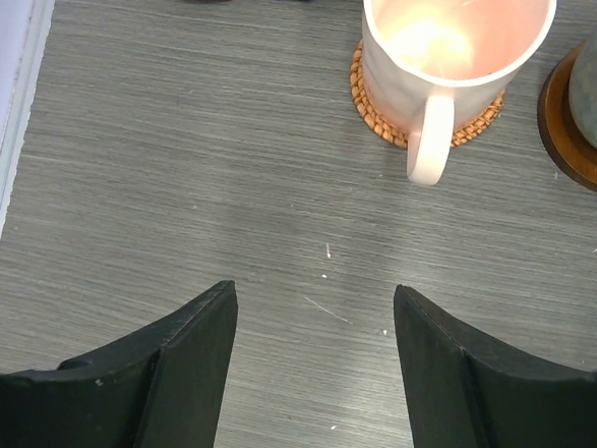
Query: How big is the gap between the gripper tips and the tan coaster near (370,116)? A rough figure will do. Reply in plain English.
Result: The Euclidean distance from the gripper fingertips to the tan coaster near (370,116) is 17 cm.
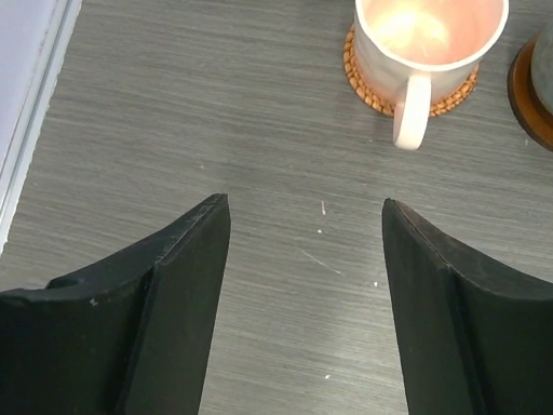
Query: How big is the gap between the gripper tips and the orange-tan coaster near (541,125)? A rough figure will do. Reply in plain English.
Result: The Euclidean distance from the gripper fingertips to the orange-tan coaster near (541,125) is 24 cm.
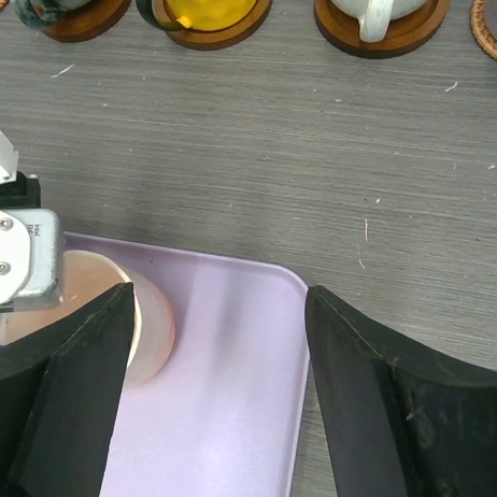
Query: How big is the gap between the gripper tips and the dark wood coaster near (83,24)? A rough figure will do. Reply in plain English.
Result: The Euclidean distance from the gripper fingertips to the dark wood coaster near (83,24) is 35 cm.
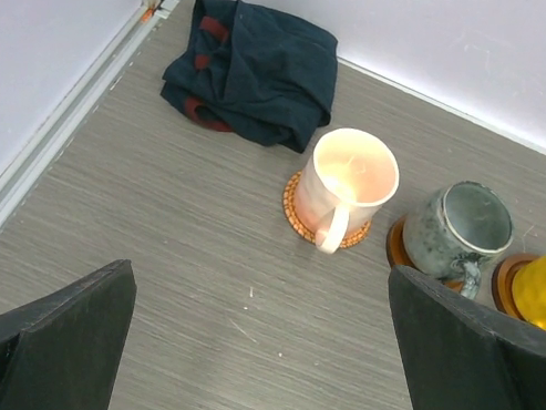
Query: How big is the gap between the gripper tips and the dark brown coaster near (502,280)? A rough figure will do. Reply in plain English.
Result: The Euclidean distance from the gripper fingertips to the dark brown coaster near (502,280) is 44 cm.
